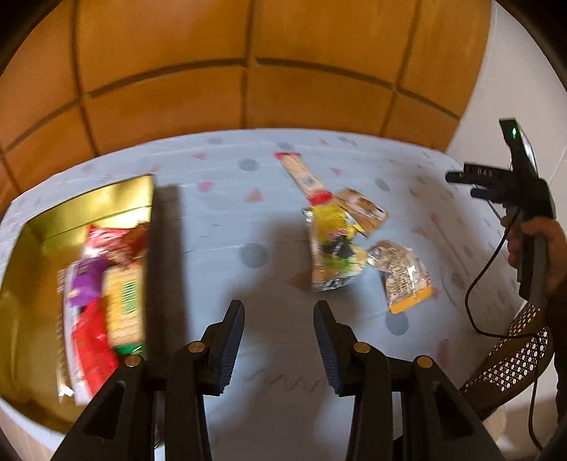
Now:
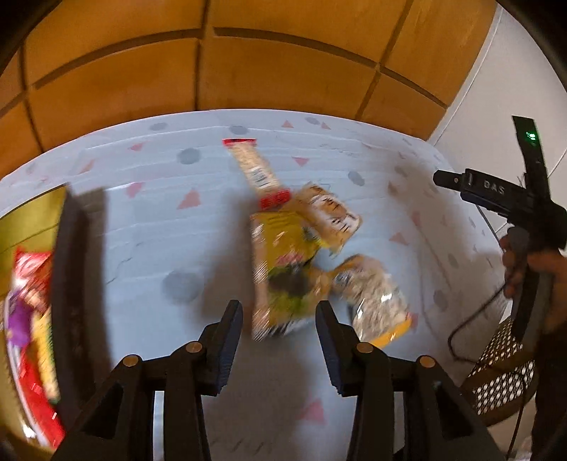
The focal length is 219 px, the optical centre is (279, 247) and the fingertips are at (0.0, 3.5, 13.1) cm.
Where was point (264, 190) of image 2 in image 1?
[312, 190]
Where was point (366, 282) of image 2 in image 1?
[393, 254]
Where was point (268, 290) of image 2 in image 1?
[322, 257]
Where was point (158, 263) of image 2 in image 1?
[232, 239]
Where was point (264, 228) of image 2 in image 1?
[315, 216]
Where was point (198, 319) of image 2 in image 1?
[268, 278]
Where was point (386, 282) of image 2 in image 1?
[409, 255]
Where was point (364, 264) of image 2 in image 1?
[391, 244]
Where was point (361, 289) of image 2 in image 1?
[390, 259]
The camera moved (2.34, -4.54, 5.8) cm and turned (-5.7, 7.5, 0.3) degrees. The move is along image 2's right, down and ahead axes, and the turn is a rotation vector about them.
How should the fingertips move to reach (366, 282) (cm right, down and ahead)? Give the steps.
Same point in image 1: (393, 254)
Lens distortion: large, but it has little effect on this depth
With the camera's turn undone = (393, 254) rotated by (5.7, -7.5, -0.3) degrees = (359, 232)
Disparity in y = 232 - 282 = -50 px
Pixels from centre = 232 - 247 = -15 px
Depth = (focal length * move down - pixels from centre * move ahead) / disparity = (219 * (-4.54) - (-15) * 5.8) / (-50) = (-994.26 - (-87)) / (-50) = -907.26 / (-50) = 18.1 cm
Right of the camera ~ 7.7 cm
Down from the camera ~ 3.1 cm
From the fingertips = (right, down, depth) - fingertips = (7.7, 3.1, 18.1) - (0.0, 3.5, 13.1) = (7.7, -0.4, 5.0) cm
Between the fingers? no
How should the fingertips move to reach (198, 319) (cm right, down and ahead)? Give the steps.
Same point in image 1: (268, 278)
Lens distortion: too large to triangulate
Depth by eye ~ 15.4 cm
Right of the camera ~ -6.2 cm
Down from the camera ~ 5.5 cm
From the fingertips = (right, down, depth) - fingertips = (-6.2, 5.5, 15.4) - (0.0, 3.5, 13.1) = (-6.2, 2.0, 2.3) cm
Between the fingers? no
